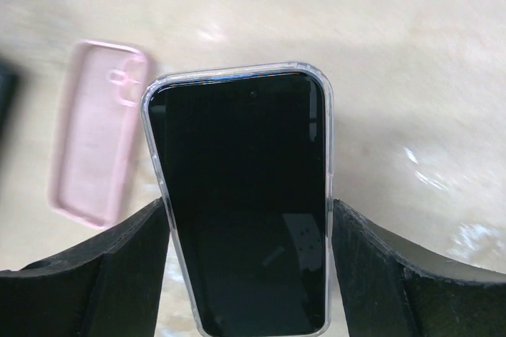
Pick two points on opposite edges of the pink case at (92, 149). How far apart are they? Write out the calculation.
Actual size: about 15.8 cm
Edges: (78, 221), (114, 44)
Size in the image = sqrt((114 - 78)^2 + (221 - 44)^2) = 181 px
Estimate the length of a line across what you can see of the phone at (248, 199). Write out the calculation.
Actual size: about 7.2 cm
Edges: (164, 201), (331, 198)
Size in the image = sqrt((331 - 164)^2 + (201 - 198)^2) = 167 px
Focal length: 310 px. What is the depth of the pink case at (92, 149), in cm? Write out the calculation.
Depth = focal length * actual size / size in the image = 310 * 15.8 / 181 = 27.1 cm
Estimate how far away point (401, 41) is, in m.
0.19
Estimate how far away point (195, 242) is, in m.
0.14
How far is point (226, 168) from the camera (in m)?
0.13
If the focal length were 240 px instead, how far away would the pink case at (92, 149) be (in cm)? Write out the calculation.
Depth = focal length * actual size / size in the image = 240 * 15.8 / 181 = 21.0 cm
